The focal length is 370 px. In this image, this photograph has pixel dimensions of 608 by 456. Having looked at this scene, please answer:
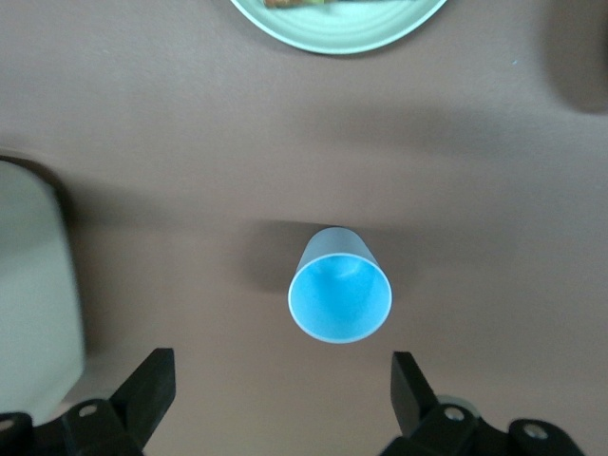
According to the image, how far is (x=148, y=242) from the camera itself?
1.153ft

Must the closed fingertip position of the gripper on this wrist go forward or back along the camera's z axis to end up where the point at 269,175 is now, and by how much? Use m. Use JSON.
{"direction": "forward", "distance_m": 0.160}

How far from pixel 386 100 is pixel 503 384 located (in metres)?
0.33

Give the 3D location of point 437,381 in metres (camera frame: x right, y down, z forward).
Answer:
(0.144, 0.165, 0.403)

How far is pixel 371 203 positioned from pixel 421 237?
0.191 feet

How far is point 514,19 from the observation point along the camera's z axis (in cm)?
27.5

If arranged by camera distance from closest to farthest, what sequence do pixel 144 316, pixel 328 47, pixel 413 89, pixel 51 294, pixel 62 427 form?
pixel 62 427 → pixel 328 47 → pixel 413 89 → pixel 51 294 → pixel 144 316

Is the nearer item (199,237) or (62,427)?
(62,427)

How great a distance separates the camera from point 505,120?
0.30m

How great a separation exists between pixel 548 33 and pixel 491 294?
0.23m

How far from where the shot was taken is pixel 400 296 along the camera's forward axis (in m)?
0.37

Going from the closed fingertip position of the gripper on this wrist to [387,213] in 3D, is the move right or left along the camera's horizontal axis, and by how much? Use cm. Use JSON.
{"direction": "right", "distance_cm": 8.3}

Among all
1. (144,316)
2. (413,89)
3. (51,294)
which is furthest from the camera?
(144,316)

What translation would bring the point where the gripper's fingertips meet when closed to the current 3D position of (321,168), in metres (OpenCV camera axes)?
(0.023, -0.117, 0.157)

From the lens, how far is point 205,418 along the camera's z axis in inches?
17.05

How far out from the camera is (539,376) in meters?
0.40

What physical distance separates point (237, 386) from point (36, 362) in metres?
0.19

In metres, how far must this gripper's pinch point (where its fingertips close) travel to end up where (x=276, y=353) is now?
0.24

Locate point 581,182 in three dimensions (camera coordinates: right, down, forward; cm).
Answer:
(24.0, -4.3, 31.9)

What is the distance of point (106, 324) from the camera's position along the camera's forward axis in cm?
38.8

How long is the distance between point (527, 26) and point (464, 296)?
0.24 metres

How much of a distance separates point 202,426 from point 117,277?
0.689 ft

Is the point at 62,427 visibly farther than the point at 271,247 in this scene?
No

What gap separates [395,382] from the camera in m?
0.14

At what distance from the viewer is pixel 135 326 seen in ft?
1.27

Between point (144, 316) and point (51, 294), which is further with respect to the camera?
point (144, 316)

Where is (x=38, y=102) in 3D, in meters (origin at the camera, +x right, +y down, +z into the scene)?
(-0.225, -0.109, 0.306)
